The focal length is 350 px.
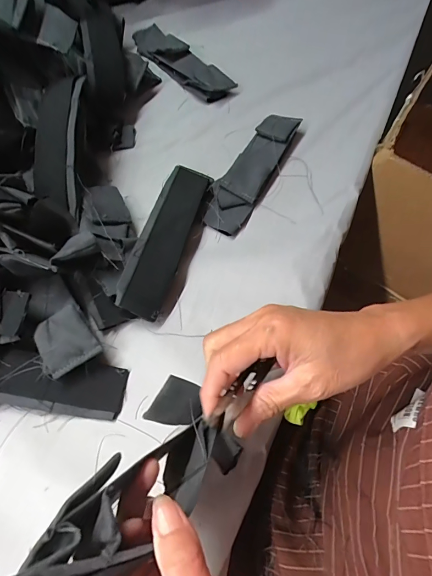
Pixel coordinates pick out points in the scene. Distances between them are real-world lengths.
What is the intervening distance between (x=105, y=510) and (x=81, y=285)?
22.2 cm

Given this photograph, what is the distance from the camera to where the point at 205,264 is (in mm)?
367

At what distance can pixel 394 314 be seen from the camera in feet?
0.789

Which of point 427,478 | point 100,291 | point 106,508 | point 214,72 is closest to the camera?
point 106,508

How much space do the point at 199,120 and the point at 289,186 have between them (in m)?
0.147

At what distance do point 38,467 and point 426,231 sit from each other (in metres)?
0.501

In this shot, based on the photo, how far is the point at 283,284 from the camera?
1.171ft

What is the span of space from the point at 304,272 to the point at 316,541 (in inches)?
9.51

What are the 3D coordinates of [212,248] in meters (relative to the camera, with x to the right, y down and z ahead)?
(-0.004, -0.042, 0.378)

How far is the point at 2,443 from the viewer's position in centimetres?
28.8

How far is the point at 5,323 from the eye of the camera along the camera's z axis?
291 millimetres

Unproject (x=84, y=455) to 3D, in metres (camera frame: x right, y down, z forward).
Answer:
(-0.107, 0.137, 0.285)

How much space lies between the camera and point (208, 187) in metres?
0.399

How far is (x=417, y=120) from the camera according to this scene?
665 millimetres

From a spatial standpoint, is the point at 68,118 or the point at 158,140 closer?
the point at 68,118

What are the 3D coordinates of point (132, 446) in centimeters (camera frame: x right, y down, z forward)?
(-6.9, 13.1, 29.0)

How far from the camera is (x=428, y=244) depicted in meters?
0.468

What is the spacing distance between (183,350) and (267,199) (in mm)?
203

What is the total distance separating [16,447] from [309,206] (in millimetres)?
373

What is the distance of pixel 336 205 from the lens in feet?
1.322

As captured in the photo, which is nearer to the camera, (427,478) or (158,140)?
(427,478)

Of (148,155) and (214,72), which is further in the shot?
(214,72)

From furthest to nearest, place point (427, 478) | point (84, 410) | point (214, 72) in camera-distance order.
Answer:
point (214, 72) > point (84, 410) > point (427, 478)
